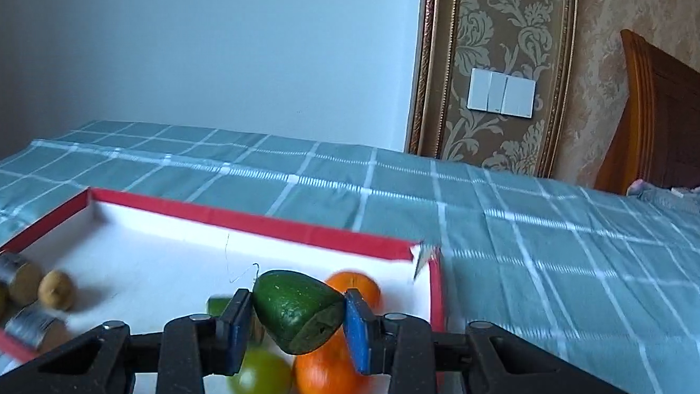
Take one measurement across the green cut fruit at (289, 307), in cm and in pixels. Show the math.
Physical span: about 3.1 cm
Edge pixels: (254, 286), (332, 334)
Span in pixels = sqrt((332 - 254)^2 + (334 - 286)^2) = 92 px
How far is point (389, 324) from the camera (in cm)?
9.8
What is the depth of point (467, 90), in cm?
76.4
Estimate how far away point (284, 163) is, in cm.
53.9
